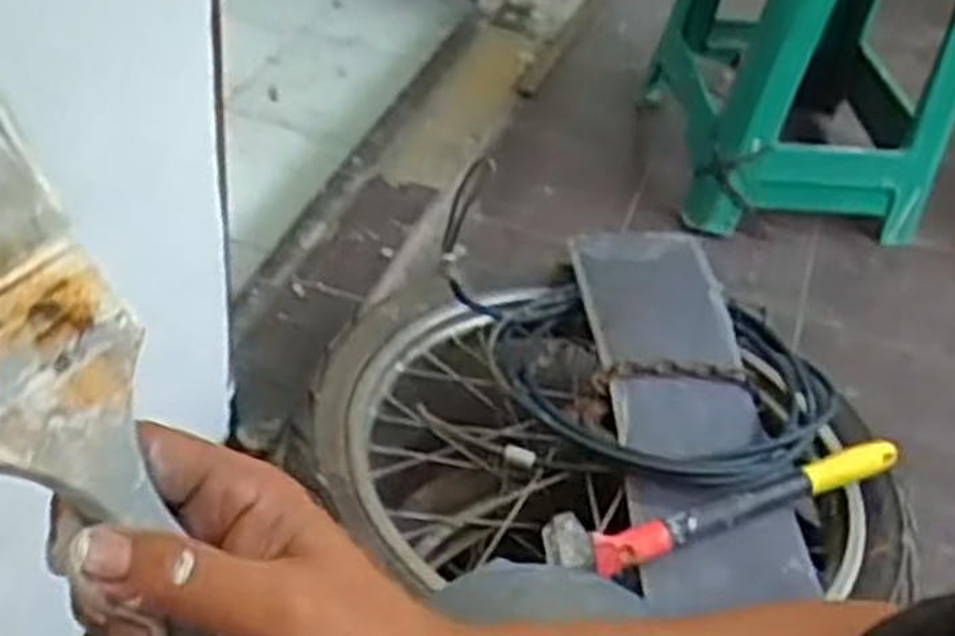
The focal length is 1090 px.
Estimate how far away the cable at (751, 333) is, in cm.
100.3
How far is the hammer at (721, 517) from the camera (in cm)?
86.4
